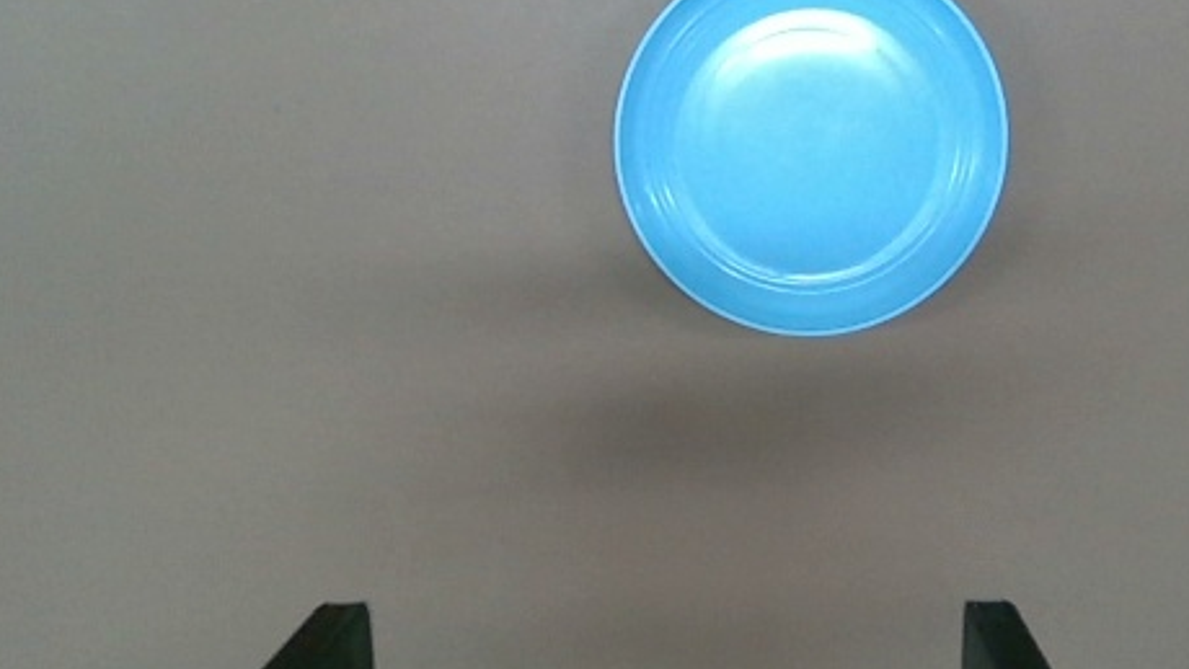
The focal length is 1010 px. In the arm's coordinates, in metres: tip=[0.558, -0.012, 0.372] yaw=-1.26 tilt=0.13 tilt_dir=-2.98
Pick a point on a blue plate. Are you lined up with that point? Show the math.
Blue plate: pixel (812, 140)
Spot straight below the gripper: (727, 213)
Gap right in the picture ≈ 0.044 m
Gap up in the picture ≈ 0.037 m
Picture right, in the arm's axes = (cos(yaw), sin(yaw)) = (cos(-1.26), sin(-1.26)) = (0.306, -0.952)
Picture up, in the arm's axes = (-sin(yaw), cos(yaw)) = (0.952, 0.306)
Move = gap right × picture right + gap up × picture up = 0.044 × (0.306, -0.952) + 0.037 × (0.952, 0.306) = (0.049, -0.031) m
Target = tip + move = (0.558, -0.012) + (0.049, -0.031) = (0.607, -0.043) m
Length of the move = √(0.049² + (-0.031)²) = 0.058 m
Lined up (within 0.02 m)? 0.058 ≥ 0.02, so no
